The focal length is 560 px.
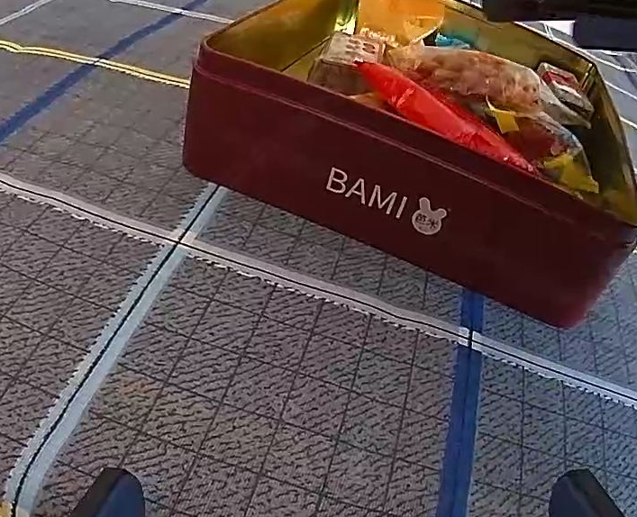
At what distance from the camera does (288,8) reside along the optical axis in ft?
0.856

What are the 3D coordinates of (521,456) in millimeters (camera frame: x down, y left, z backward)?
(59, -61, -151)

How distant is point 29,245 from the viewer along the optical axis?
0.555ft

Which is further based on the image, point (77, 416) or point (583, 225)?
point (583, 225)

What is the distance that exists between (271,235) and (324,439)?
0.083 metres

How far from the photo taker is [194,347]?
0.156 meters

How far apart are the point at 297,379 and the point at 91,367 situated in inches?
2.31

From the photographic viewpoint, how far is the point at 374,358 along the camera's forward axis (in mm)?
167

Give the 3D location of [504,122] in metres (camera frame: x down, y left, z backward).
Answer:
(-0.066, -0.086, -0.245)

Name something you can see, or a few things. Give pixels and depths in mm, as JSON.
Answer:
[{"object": "red tin", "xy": [404, 214], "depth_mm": 194}]

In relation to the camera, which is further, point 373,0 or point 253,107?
point 373,0

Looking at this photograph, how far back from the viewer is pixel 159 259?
178 mm

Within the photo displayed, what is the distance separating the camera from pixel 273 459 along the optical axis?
13.5 cm

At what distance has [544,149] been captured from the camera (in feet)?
0.770

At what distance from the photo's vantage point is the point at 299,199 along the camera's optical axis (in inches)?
8.10

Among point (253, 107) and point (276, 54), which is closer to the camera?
point (253, 107)

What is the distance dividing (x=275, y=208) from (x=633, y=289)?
0.556 ft

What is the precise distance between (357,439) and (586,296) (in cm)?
10.5
